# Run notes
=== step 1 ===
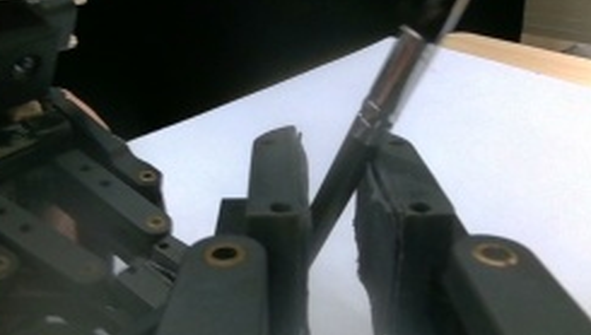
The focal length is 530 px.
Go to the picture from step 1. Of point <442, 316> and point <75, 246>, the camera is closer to point <442, 316>.
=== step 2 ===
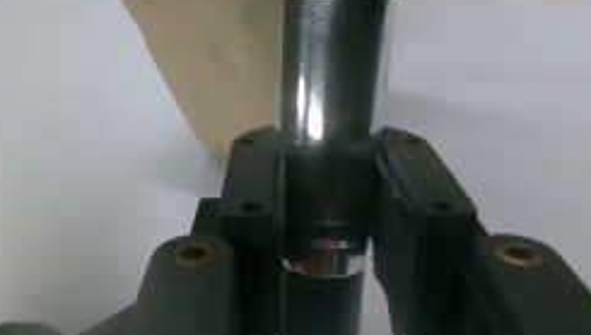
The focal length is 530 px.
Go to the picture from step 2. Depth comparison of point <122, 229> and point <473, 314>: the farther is point <122, 229>.
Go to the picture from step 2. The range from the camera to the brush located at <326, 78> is 8cm.
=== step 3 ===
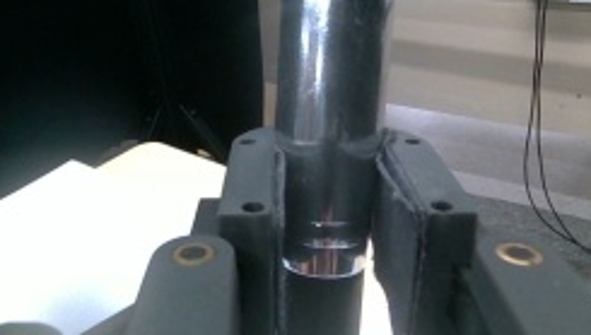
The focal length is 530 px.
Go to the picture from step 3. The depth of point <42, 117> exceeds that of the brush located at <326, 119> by 123cm.
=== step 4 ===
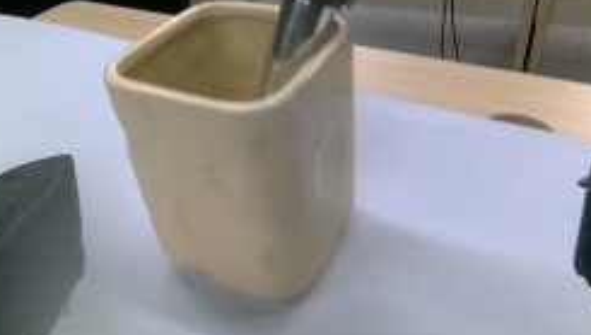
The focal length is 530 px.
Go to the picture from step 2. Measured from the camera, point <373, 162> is 8cm away.
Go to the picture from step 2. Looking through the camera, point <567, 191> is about 21cm away.
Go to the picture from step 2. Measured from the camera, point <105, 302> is 23cm away.
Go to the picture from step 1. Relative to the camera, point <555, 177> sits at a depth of 33cm.
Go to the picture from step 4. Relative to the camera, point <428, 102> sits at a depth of 39cm.
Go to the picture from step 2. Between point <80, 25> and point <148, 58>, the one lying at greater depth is point <80, 25>.
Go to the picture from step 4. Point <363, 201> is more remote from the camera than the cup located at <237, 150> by 11cm.
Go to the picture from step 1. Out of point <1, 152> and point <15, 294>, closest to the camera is point <15, 294>.
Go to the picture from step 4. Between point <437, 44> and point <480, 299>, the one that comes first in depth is point <480, 299>.
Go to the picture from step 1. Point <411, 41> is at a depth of 8cm.
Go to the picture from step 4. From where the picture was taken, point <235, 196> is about 19cm away.
